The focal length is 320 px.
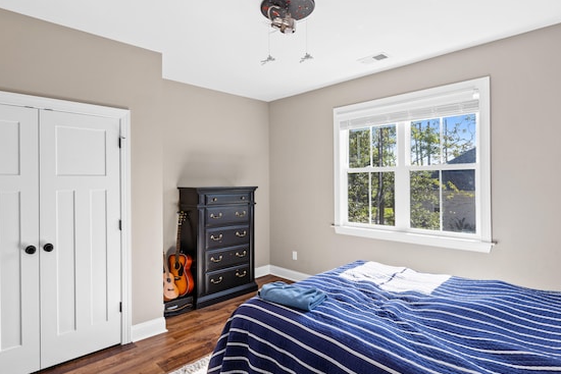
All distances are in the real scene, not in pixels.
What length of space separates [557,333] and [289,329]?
1.27 meters

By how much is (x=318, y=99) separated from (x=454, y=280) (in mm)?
2762

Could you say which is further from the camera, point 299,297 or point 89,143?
point 89,143

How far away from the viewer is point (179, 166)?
3.92 m

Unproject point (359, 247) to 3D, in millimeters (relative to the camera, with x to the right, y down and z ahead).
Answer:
(944, 721, 3926)

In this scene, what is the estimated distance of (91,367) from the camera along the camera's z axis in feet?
8.05

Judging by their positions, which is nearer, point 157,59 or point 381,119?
point 157,59

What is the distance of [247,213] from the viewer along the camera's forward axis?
4.13 metres

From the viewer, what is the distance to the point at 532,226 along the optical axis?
2749mm

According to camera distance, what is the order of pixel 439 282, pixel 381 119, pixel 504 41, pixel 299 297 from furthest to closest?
pixel 381 119 > pixel 504 41 > pixel 439 282 > pixel 299 297

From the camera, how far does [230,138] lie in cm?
446

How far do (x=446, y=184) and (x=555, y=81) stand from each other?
46.5 inches

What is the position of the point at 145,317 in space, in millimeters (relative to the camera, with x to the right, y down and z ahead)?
(-1276, 1228, 2989)

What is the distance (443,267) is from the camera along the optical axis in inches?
129

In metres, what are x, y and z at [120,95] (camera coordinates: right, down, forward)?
(-1.43, -0.82, 2.81)

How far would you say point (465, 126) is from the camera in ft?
10.5

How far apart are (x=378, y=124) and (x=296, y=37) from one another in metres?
1.51

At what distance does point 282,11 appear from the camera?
88.4 inches

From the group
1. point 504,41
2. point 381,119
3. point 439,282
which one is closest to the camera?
point 439,282

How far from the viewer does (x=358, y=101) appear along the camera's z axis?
12.8 feet

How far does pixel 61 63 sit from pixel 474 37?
342cm

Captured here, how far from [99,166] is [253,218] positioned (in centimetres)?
203

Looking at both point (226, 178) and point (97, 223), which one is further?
point (226, 178)
